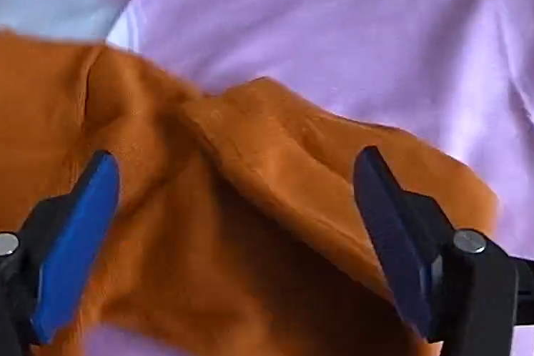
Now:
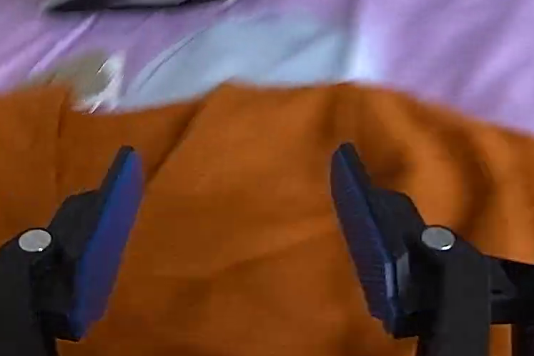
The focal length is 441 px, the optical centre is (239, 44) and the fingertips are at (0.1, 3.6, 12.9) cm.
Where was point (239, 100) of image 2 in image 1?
[10, 45]
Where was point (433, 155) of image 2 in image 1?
[150, 113]
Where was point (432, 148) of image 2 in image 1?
[151, 107]
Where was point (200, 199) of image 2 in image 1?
out of view
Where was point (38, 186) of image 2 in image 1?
out of view
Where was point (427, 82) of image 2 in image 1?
[175, 59]
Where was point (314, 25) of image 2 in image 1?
out of view
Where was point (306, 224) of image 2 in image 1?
[35, 150]
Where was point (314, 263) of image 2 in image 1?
[35, 183]
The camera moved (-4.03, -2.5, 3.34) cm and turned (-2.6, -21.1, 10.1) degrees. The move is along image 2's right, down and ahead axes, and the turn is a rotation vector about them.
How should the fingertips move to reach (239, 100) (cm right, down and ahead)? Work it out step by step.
Match in image 1: (10, 45)
Lens distortion: large, but it has little effect on this depth
Corrected for the turn = (10, 45) rotated by (2.6, 21.1, -10.1) degrees = (191, 48)
Disparity in y = 48 − 100 = -52 px
Pixels from centre = 48 − 44 = 4 px
Depth = (focal length × move down − pixels from centre × move ahead) ÷ disparity = (441 × (-2.5) − 4 × 3.34) ÷ (-52) = (-1102.5 − 13.36) ÷ (-52) = -1115.86 ÷ (-52) = 21.5 cm
Right of the camera = (x − centre x) × depth ÷ focal length = (239 − 239) × 21.5 ÷ 441 = 0.0 cm
Down from the camera = (y − centre y) × depth ÷ focal length = (100 − 44) × 21.5 ÷ 441 = 2.7 cm
From the fingertips = (right, down, depth) − fingertips = (0.0, 2.7, 21.5) − (0.1, 3.6, 12.9) = (-0.1, -0.9, 8.6) cm
Would the fingertips close on that exact spot? no
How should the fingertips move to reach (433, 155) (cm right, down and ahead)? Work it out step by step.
Match in image 1: (150, 113)
Lens distortion: too large to triangulate
Depth by eye ≈ 15.9 cm
Right of the camera ≈ 7.7 cm
Down from the camera ≈ 4.4 cm
From the fingertips = (right, down, depth) − fingertips = (7.7, 4.4, 15.9) − (0.1, 3.6, 12.9) = (7.6, 0.8, 3.0) cm
Would the fingertips close on that exact spot? no
